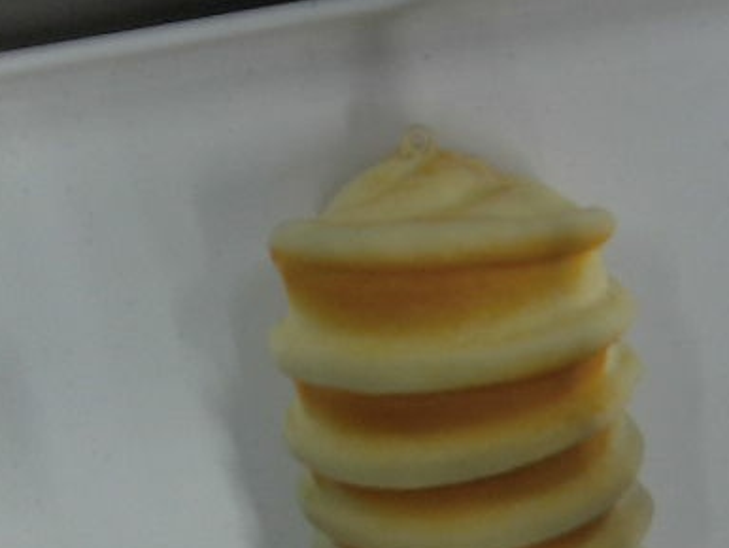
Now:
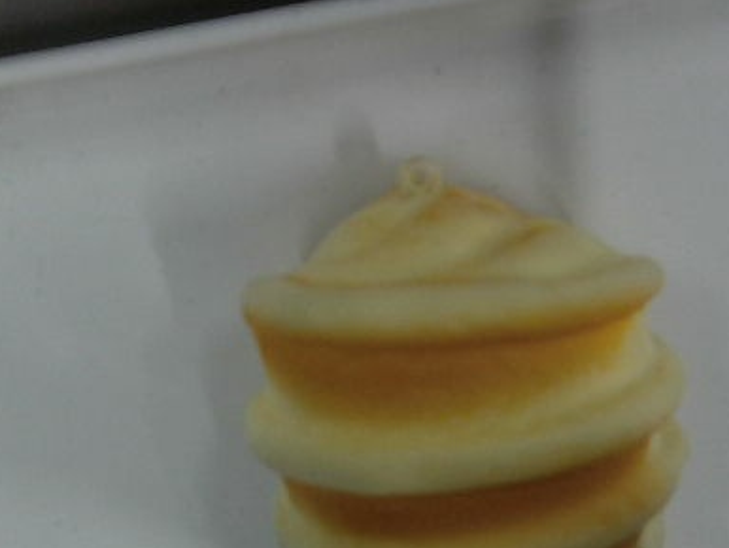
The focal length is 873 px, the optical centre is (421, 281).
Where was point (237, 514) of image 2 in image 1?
[252, 446]
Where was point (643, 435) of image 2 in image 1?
[600, 346]
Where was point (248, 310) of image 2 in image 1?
[274, 246]
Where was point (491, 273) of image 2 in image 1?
[470, 210]
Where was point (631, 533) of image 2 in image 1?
[594, 433]
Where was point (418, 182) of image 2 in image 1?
[416, 145]
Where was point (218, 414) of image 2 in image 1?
[238, 353]
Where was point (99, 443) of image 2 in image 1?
[135, 379]
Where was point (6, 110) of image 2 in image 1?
[71, 86]
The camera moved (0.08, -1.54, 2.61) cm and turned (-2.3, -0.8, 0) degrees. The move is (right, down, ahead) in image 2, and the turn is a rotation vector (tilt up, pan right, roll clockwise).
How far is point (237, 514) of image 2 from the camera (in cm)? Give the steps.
Match in image 1: (252, 446)
Lens distortion: small
Without the rotation = (252, 446) rotated by (2.3, 0.8, 0) degrees = (266, 410)
Shift in y = 410 - 514 = -104 px
Pixels from centre = 410 - 281 = 129 px
Depth = (focal length · move down - pixels from centre · move ahead) / shift = (873 · (-1.54) - 129 · 2.61) / (-104) = (-1344.42 - 336.69) / (-104) = -1681.11 / (-104) = 16.2 cm
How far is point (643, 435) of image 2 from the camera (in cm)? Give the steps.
Match in image 1: (600, 346)
Lens distortion: small
Without the rotation = (600, 346) rotated by (2.3, 0.8, 0) degrees = (612, 311)
Shift in y = 311 - 435 = -124 px
Pixels from centre = 311 - 281 = 30 px
Depth = (focal length · move down - pixels from centre · move ahead) / shift = (873 · (-1.54) - 30 · 2.61) / (-124) = (-1344.42 - 78.3) / (-124) = -1422.72 / (-124) = 11.5 cm
